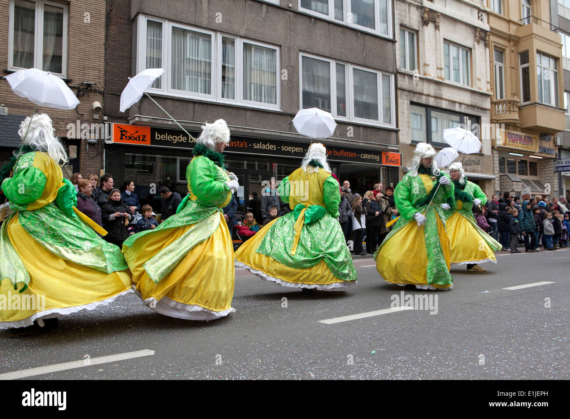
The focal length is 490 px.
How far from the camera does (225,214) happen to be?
11.1 metres

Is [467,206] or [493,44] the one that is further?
[493,44]

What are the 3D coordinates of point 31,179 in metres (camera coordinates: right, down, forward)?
(-2.18, -0.26, 4.22)

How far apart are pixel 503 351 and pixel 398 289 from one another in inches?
127

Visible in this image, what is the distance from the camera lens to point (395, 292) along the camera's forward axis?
259 inches

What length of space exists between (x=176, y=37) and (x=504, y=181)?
1733 centimetres

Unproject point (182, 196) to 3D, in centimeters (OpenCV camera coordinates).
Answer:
(-280, -37, 1343)

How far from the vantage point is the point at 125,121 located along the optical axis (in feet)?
41.9

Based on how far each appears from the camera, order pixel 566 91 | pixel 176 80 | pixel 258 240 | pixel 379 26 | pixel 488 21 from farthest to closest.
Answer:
pixel 566 91 > pixel 488 21 > pixel 379 26 > pixel 176 80 > pixel 258 240

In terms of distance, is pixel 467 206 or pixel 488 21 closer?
pixel 467 206

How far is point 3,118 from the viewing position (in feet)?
36.4

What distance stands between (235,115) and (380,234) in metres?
5.49

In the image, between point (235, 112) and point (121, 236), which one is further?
point (235, 112)

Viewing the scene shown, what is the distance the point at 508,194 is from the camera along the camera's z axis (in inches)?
598

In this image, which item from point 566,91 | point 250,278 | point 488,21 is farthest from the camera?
point 566,91

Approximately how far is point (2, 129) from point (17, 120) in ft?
1.20

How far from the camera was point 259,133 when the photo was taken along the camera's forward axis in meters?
14.9

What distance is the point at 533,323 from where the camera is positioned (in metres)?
4.65

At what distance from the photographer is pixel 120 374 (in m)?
3.24

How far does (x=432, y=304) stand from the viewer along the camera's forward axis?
5.58 metres

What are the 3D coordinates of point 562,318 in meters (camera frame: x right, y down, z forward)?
(2.73, 1.08, 4.84)

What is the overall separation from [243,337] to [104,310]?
2080 mm
